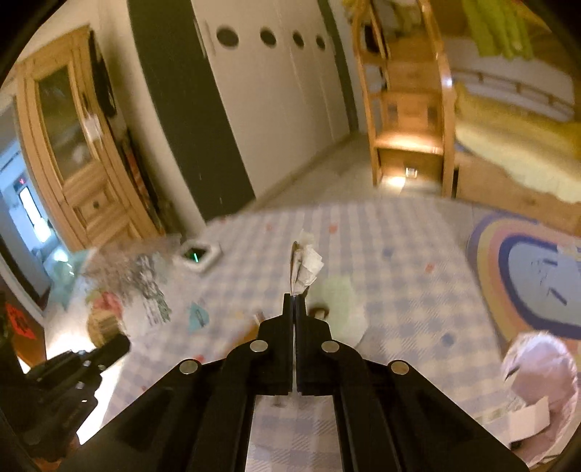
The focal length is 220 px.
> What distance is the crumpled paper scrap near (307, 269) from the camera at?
Its depth is about 12.0 centimeters.
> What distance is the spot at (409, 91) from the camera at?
Its depth is about 109.9 centimeters.
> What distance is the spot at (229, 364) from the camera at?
Its depth is about 6.7 centimeters.
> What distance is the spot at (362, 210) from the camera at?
Its depth is about 36.5 centimeters.
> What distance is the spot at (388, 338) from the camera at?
Its depth is about 18.8 centimeters.
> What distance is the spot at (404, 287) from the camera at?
Its depth is about 22.7 centimeters.
